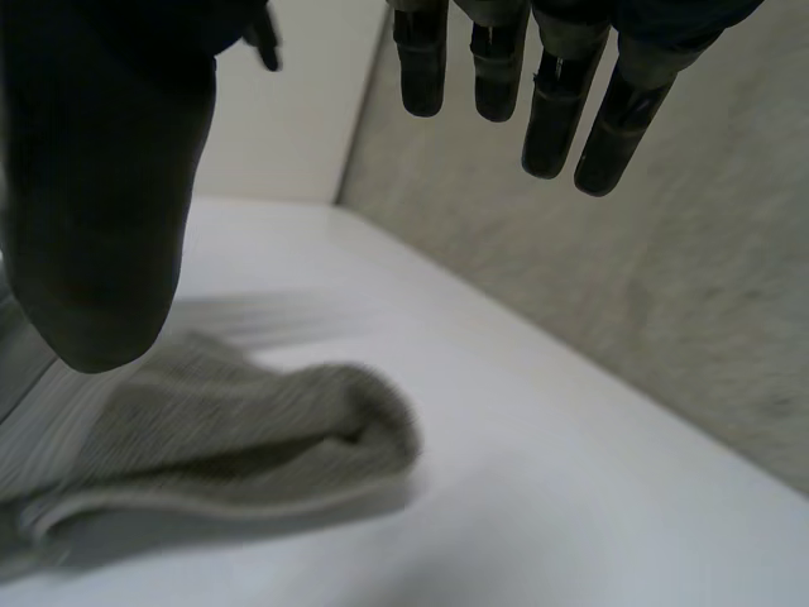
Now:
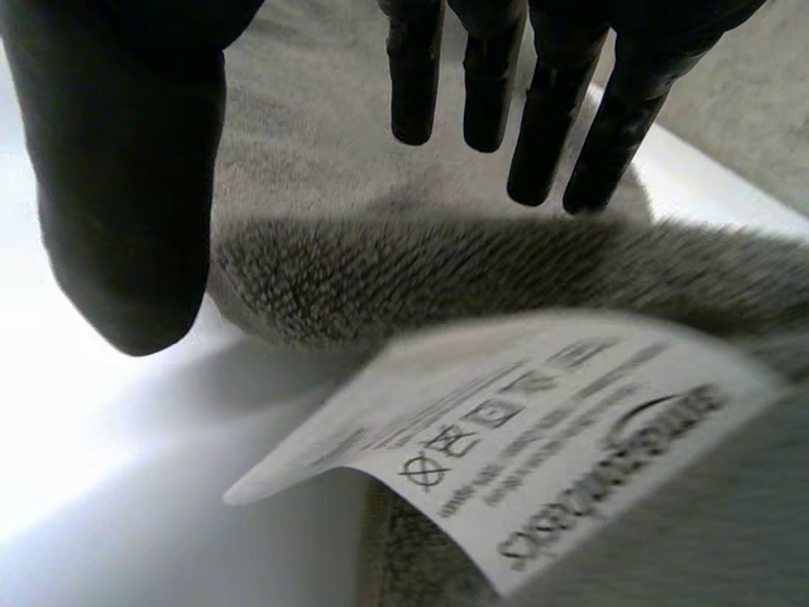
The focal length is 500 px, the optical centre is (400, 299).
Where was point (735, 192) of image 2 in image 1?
[717, 469]
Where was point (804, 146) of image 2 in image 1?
[775, 420]
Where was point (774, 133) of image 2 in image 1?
[744, 406]
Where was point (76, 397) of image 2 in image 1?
out of view
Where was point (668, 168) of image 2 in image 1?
[644, 449]
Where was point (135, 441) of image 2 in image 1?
out of view
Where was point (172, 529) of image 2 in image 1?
out of view
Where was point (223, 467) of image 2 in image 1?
out of view
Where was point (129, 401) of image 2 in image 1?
out of view
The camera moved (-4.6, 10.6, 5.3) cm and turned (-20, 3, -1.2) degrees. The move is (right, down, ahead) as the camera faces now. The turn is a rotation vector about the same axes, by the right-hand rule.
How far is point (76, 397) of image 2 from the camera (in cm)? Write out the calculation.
In image 1: out of view, so can't triangulate
Estimated depth ≈ 24.4 cm
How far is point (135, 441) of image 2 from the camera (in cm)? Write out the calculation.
In image 1: out of view, so can't triangulate
Estimated depth ≈ 24.0 cm
